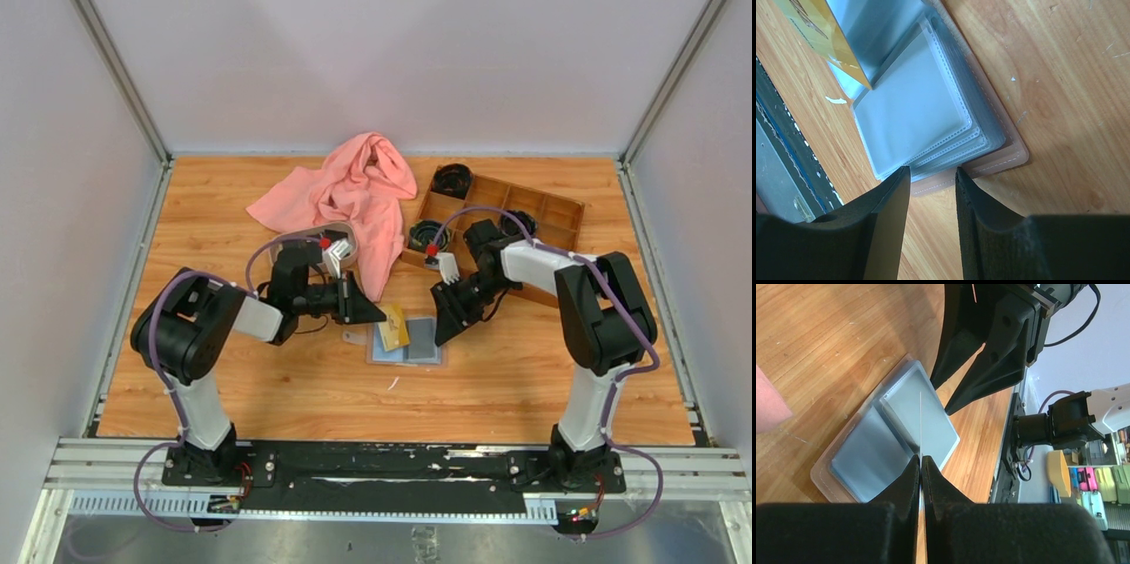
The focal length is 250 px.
(1) Tell me the distance from the viewpoint to point [812, 385]. (Unit: centimetres) A rough figure will do. Format: JSON
Solution: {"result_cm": 15}
(2) Tell me the distance from the viewpoint to the card near [920, 418]. (Unit: centimetres) A rough figure will do. Format: JSON
Solution: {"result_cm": 22}
(3) Tell me the distance from the viewpoint to the holder near [868, 456]. (Unit: centimetres) A rough figure will do. Format: JSON
Solution: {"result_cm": 17}
(4) Tell me the distance from the viewpoint to point [979, 384]. (Unit: centimetres) A rough figure will do. Format: JSON
Solution: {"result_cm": 23}
(5) Tell me the distance from the viewpoint to point [843, 496]. (Unit: centimetres) A rough figure will do. Format: JSON
Solution: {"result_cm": 15}
(6) Tell me the distance from the viewpoint to point [837, 390]. (Unit: centimetres) A rough figure will do. Format: JSON
Solution: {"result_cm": 17}
